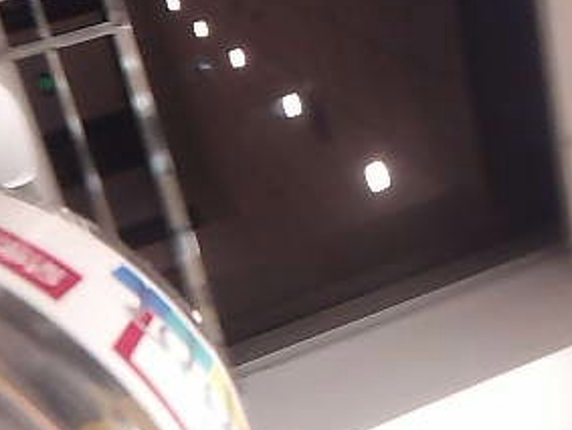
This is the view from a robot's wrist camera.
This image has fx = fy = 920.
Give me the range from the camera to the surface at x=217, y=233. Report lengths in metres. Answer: 3.21 m
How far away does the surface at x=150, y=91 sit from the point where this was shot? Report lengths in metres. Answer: 2.96 m
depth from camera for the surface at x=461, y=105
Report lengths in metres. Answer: 3.28 m
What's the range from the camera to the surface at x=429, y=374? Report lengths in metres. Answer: 3.00 m
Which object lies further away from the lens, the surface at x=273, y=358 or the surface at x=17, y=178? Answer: the surface at x=273, y=358
